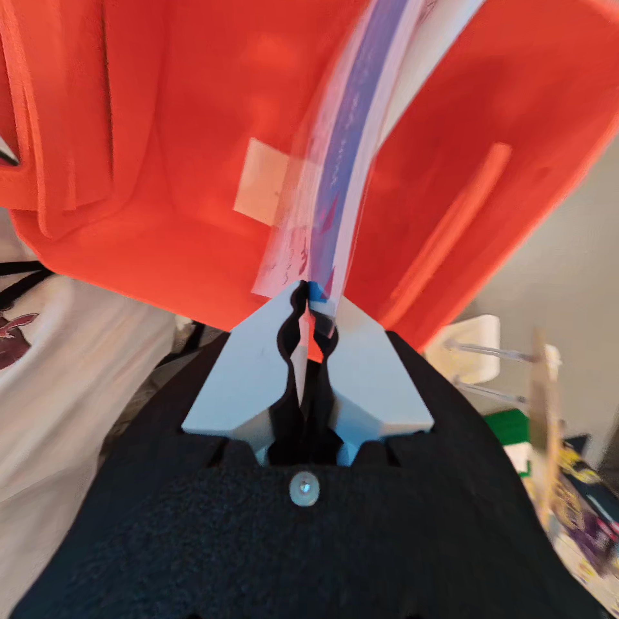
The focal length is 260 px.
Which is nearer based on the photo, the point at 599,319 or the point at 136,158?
the point at 136,158

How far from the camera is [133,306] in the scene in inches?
18.74

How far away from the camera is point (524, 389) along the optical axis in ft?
2.402

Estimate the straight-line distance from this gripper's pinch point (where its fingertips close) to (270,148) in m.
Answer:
0.358

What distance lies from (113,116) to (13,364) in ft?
1.014

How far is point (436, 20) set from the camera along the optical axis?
0.317 ft

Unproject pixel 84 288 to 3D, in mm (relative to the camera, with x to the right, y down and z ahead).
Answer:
(-331, -31, 382)

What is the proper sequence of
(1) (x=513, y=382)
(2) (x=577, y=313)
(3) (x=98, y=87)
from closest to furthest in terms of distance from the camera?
(3) (x=98, y=87) < (2) (x=577, y=313) < (1) (x=513, y=382)

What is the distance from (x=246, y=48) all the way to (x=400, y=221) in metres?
0.317

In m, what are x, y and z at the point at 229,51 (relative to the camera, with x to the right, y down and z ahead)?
(-0.103, -0.333, 0.335)

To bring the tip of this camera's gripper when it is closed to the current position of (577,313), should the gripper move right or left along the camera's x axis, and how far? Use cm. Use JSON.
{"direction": "right", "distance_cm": 61.5}

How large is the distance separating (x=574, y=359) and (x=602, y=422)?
0.357 m

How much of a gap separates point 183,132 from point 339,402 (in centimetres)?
47.3

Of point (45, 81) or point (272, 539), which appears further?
point (45, 81)

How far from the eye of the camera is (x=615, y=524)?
664mm

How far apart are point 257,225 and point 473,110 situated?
0.334 meters

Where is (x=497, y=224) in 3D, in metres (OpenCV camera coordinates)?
(0.171, -0.077, 0.236)

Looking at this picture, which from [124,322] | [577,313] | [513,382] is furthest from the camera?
[513,382]

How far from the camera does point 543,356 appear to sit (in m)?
0.401

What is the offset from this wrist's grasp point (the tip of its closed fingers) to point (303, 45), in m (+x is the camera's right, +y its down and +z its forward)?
(-0.007, -0.308, 0.166)

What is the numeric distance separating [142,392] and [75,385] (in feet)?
1.516

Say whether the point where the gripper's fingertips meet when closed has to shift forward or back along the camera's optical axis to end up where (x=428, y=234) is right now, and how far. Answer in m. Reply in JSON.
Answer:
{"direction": "forward", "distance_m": 0.205}

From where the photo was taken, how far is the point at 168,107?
1.208ft

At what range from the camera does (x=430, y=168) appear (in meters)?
0.396

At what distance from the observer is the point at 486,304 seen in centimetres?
58.0

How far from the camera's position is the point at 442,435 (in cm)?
6.2
